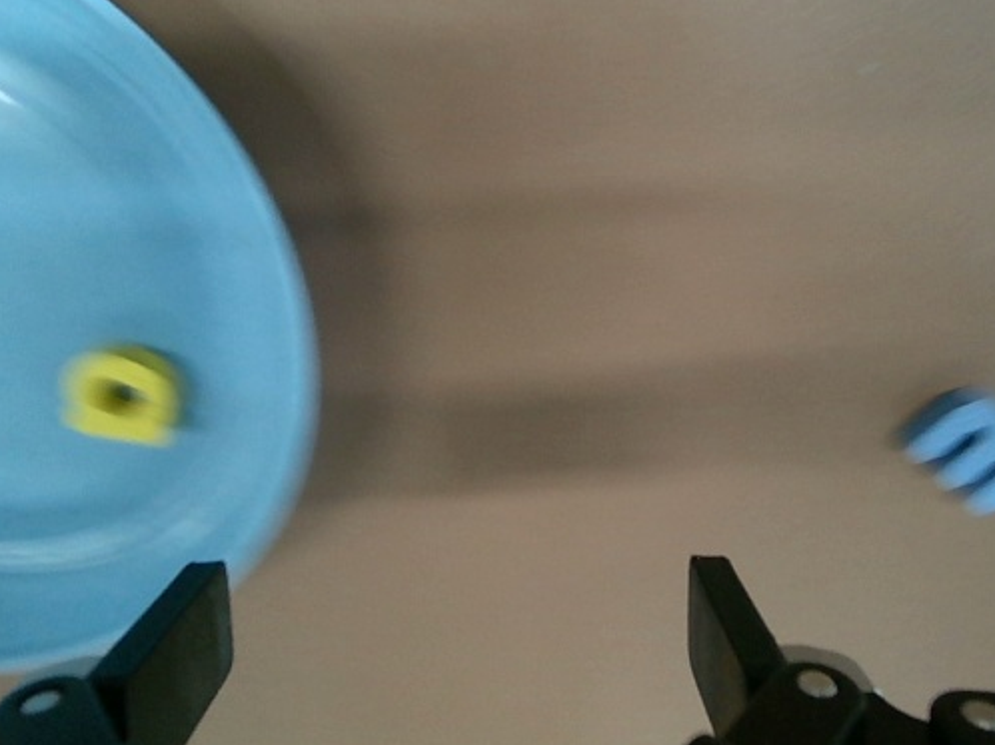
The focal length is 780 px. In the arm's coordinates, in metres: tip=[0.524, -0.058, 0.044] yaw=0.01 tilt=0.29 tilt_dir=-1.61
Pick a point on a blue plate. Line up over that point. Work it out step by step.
Blue plate: pixel (8, 192)
Spot straight below the gripper: (476, 436)
Gap right in the picture ≈ -0.108 m
Gap up in the picture ≈ 0.072 m
Picture right, in the arm's axes = (cos(yaw), sin(yaw)) = (cos(0.01), sin(0.01)) = (1.000, 0.010)
Picture up, in the arm's axes = (-sin(yaw), cos(yaw)) = (-0.010, 1.000)
Move = gap right × picture right + gap up × picture up = -0.108 × (1.000, 0.010) + 0.072 × (-0.010, 1.000) = (-0.109, 0.071) m
New position = tip + move = (0.524, -0.058) + (-0.109, 0.071) = (0.415, 0.013) m
Distance to move = √((-0.109)² + 0.071²) = 0.130 m
Lined up before moving (within 0.02 m)? 0.130 ≥ 0.02, so no
